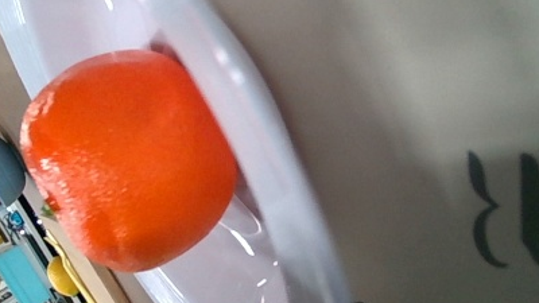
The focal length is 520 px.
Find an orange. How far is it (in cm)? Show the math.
Location: (127, 150)
Endpoints: (75, 66), (184, 250)
Apparent span = sqrt((184 - 75)^2 + (250 - 66)^2) = 214 px
Physical span: about 6.5 cm
Distance = focal length * physical span / apparent span = 520 * 6.5 / 214 = 15.8 cm
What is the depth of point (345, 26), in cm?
11.9
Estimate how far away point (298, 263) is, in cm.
12.8
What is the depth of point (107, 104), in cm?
14.8
